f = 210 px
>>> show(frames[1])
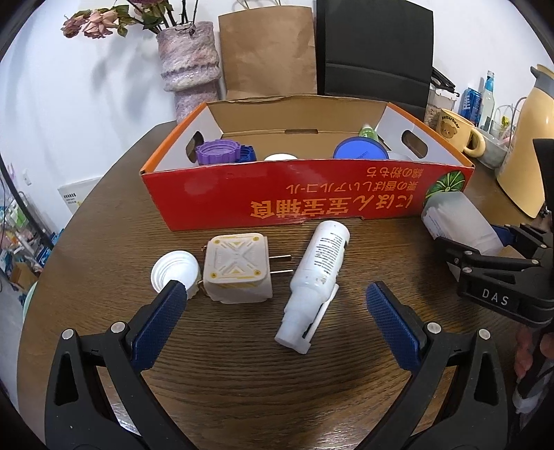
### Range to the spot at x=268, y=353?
It's 11.7 centimeters away.

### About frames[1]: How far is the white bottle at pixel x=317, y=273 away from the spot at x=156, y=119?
About 60.5 centimeters.

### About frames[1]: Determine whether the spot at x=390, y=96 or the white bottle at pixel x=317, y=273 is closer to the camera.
The white bottle at pixel x=317, y=273, I think.

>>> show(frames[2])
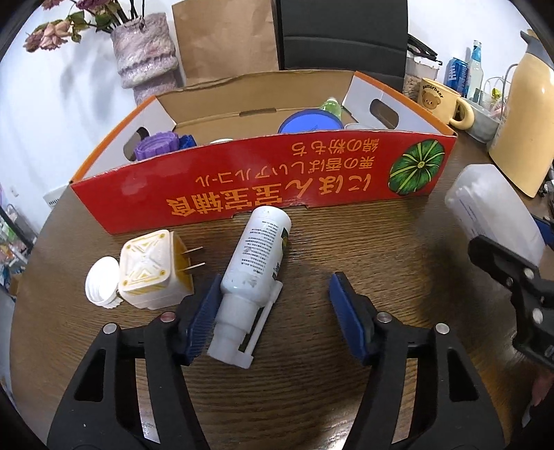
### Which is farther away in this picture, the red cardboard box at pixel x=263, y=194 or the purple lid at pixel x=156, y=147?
The purple lid is further.

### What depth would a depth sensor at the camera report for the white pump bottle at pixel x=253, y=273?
Depth: 10.6 centimeters.

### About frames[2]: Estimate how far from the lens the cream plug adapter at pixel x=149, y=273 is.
Around 10.3 centimeters.

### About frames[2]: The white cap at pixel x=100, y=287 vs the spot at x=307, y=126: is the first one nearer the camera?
yep

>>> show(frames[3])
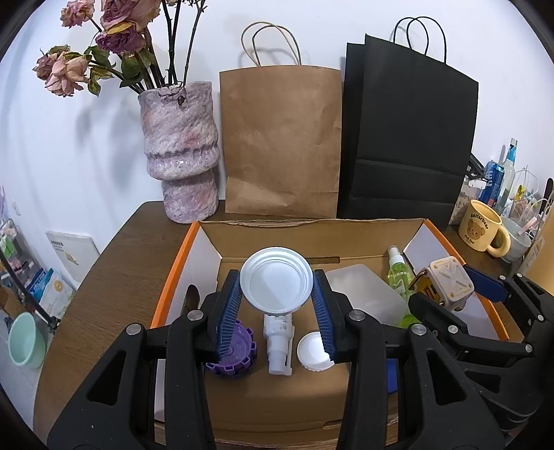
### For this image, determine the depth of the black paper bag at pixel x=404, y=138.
27.1 centimeters or so.

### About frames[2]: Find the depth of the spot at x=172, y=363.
Looks like 5.0 centimeters.

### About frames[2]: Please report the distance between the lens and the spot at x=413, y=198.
I'd say 16.9 centimeters.

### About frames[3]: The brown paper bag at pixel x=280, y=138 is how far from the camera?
That's 32.5 centimeters.

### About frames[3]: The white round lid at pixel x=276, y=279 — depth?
11.2 centimeters, roughly.

